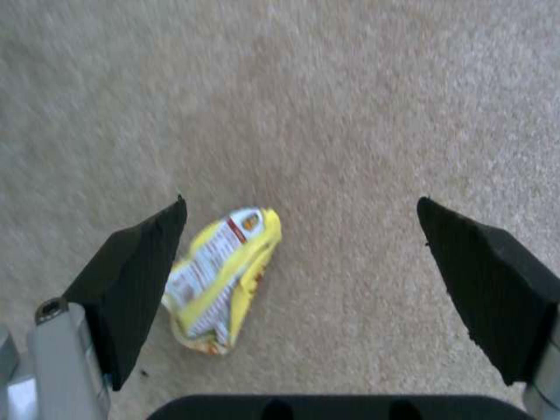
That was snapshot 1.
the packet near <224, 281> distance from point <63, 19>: 22 centimetres.
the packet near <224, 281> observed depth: 21 centimetres.
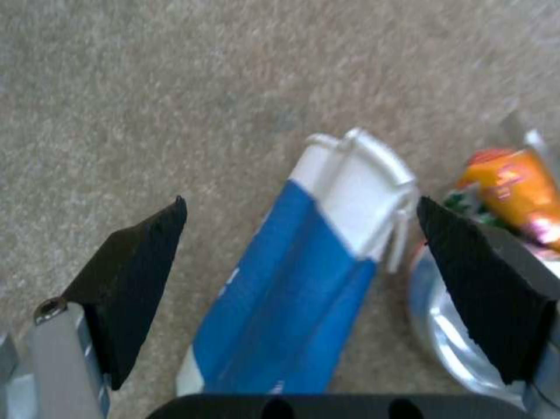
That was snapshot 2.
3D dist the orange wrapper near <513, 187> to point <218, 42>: 19 centimetres.
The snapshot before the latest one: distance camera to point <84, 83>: 24 centimetres.
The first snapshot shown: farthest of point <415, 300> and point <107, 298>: Point <415, 300>.
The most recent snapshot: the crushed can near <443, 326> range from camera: 13 centimetres.
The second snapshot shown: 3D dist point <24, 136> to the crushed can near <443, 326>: 29 centimetres.
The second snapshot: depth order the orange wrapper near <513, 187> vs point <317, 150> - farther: Point <317, 150>.
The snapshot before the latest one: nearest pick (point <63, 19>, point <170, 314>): Point <170, 314>.
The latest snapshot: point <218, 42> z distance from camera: 20 centimetres.
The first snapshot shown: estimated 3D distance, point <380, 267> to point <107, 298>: 21 centimetres.
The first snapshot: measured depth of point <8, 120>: 23 centimetres.
